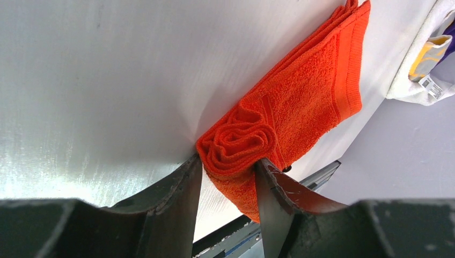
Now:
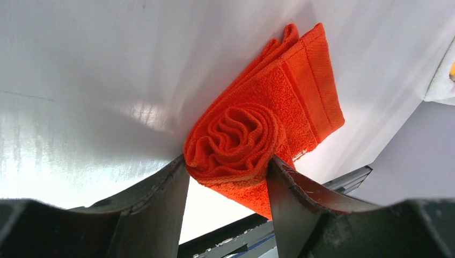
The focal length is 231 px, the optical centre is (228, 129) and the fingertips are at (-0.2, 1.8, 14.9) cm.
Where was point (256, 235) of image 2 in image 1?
[233, 240]
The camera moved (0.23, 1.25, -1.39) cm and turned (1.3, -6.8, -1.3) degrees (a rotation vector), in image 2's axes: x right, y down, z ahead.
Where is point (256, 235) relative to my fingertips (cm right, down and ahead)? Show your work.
Match in image 1: (233, 240)
Lens distortion: small, but there's too little parallax to triangulate reliably
Depth by eye: about 34.6 cm
Right of the camera = (x - centre x) * depth / focal length = (256 - 228) * 34.6 / 231 = 4.2 cm
Down from the camera = (y - centre y) * depth / focal length = (235 - 129) * 34.6 / 231 = 15.9 cm
From the fingertips = (right, down, depth) - fingertips = (4.2, 15.9, 34.6) - (-0.2, 1.8, 14.9) = (4.4, 14.1, 19.7) cm
If I closed now, would that point be between the fingertips? no
